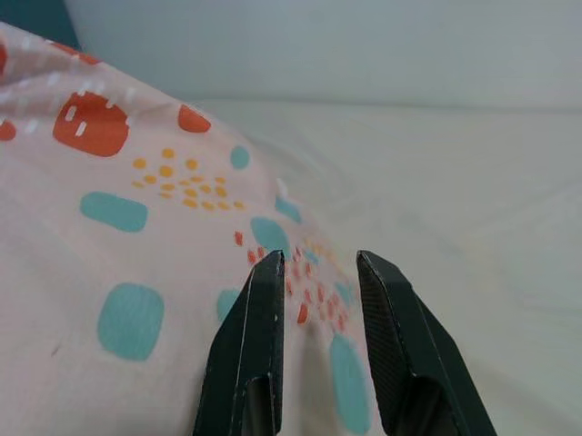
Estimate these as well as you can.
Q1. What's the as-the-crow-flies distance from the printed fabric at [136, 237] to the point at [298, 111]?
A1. 70.8 centimetres

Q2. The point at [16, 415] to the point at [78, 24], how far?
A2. 97.2 centimetres

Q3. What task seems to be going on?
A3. Handling a patterned cloth

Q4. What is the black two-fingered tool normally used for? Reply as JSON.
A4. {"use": "gripping and picking up objects"}

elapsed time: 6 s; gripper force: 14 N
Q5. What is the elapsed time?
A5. The elapsed time is 6 s.

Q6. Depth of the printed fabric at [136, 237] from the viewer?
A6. 12.8 centimetres

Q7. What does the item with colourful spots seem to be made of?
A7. It seems to be made of soft woven fabric.

